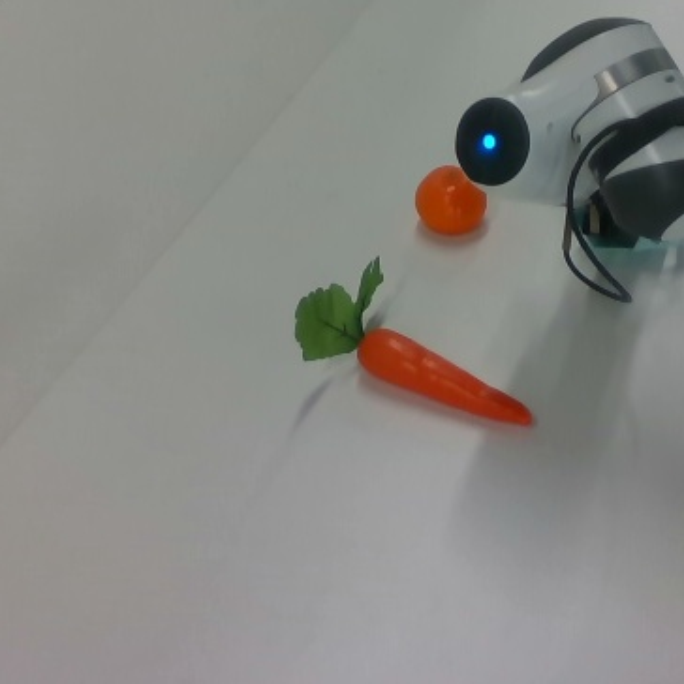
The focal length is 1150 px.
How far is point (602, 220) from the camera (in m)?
1.102
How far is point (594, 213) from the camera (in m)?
1.093
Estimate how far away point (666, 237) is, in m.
0.862
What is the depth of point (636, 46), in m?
0.862
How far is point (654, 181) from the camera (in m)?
0.836
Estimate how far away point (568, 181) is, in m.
0.921
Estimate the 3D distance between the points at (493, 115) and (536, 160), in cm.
4.7
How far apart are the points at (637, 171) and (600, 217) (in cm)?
25.5
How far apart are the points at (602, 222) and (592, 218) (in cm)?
1.3
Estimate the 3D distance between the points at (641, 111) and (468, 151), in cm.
13.3
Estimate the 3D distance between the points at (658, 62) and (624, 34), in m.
0.033
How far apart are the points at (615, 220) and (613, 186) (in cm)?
25.3
